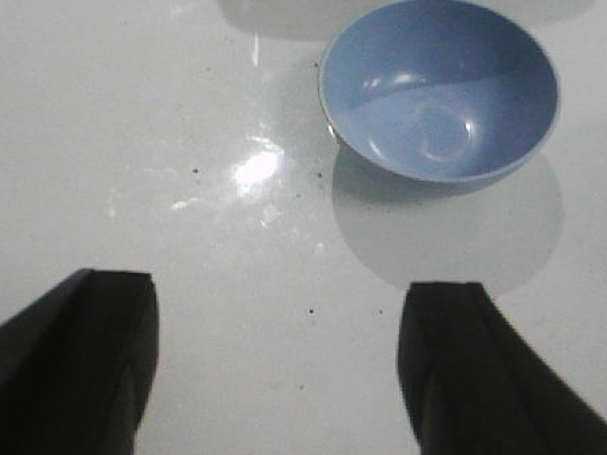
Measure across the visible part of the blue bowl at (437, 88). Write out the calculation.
Physical size: about 13.3 cm
Edges: (319, 71), (556, 109)
Size in pixels = sqrt((556 - 319)^2 + (109 - 71)^2) = 240 px
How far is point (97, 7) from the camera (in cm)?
49.9
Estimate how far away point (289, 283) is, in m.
0.379
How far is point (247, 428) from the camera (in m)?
0.340
